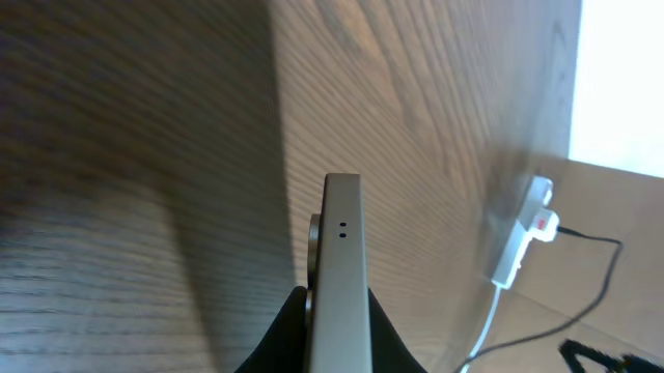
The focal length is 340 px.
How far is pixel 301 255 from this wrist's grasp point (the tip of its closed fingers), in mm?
71

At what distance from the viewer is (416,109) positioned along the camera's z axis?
20.9 cm

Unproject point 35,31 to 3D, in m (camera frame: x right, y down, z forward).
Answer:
(-0.065, -0.034, 0.072)

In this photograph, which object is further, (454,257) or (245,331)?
(454,257)

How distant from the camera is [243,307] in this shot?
145 mm

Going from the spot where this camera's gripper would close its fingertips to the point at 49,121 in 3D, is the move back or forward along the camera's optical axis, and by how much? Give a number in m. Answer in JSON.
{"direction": "back", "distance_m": 0.017}

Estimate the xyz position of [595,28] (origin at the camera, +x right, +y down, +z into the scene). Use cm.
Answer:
(41.0, -25.0, 52.5)

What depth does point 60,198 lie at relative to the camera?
8.4cm

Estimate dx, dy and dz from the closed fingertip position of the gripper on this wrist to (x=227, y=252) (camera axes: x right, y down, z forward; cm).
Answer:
(-4.0, -0.8, 3.5)

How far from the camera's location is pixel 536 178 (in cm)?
60.5

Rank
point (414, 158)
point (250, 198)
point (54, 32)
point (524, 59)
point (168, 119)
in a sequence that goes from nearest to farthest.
point (54, 32), point (168, 119), point (250, 198), point (414, 158), point (524, 59)

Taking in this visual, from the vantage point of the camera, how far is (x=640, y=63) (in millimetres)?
553

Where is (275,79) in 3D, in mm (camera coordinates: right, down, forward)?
(-22, -39, 123)

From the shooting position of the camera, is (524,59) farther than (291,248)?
Yes

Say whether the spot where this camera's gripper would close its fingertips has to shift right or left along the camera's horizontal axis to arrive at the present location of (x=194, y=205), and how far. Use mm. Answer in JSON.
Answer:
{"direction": "left", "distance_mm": 46}

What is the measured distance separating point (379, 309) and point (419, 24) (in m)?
0.162

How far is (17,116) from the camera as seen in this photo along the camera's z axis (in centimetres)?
7.4

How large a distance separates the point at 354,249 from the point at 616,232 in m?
1.063

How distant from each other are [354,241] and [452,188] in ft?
0.815

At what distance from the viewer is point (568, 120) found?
0.760m

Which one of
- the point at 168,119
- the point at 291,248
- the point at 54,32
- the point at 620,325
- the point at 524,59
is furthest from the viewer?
the point at 620,325

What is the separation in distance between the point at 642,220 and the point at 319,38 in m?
1.053

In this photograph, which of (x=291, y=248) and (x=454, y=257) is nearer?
(x=291, y=248)

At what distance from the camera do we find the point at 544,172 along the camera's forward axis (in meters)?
0.702

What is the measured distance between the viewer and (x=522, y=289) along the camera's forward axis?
3.023 ft

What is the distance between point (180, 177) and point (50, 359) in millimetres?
61

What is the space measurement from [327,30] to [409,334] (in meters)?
0.297
